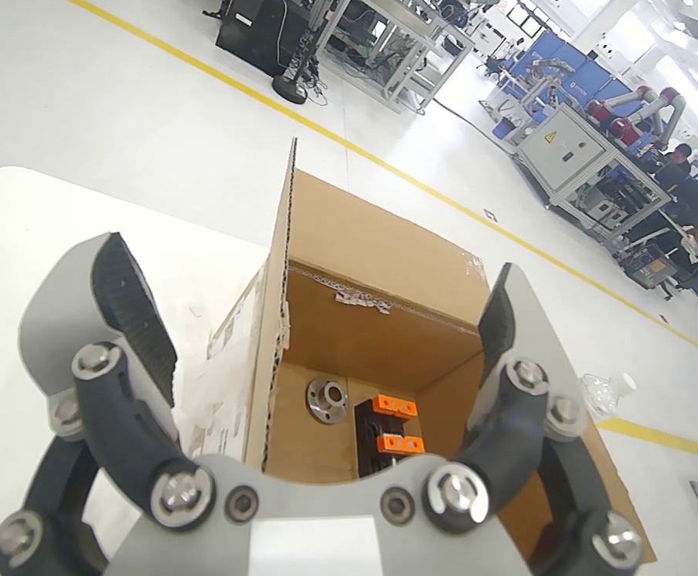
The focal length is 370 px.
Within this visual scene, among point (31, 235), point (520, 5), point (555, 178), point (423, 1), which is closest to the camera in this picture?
point (31, 235)

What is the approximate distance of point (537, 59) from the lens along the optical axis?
211.30 inches

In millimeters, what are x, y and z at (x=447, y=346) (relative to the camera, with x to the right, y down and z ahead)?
(113, 67, 445)

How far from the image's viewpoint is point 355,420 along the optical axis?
47.2cm

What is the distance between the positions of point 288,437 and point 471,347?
22.9 centimetres

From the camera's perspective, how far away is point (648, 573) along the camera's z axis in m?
1.736

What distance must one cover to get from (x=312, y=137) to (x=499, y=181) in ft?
8.322

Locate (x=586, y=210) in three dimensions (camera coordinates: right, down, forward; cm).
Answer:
(279.2, -89.8, 435.6)

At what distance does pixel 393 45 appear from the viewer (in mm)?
3675

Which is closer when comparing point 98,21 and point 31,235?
point 31,235

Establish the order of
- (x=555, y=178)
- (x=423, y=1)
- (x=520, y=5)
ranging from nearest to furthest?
1. (x=423, y=1)
2. (x=555, y=178)
3. (x=520, y=5)

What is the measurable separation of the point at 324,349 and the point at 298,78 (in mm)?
2632

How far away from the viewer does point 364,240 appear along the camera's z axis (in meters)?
0.396

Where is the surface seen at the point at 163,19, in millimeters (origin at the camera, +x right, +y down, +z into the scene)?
(-1137, -1633, 2003)

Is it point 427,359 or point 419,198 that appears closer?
point 427,359

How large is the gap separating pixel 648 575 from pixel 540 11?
7256 mm

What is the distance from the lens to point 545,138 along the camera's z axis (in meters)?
4.497

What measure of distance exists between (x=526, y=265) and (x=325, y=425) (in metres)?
2.916

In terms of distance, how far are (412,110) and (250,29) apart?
2072 millimetres

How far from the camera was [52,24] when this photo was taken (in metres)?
1.430

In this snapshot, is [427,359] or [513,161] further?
[513,161]

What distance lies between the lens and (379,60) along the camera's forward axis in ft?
12.380

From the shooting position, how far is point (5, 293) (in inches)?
12.71
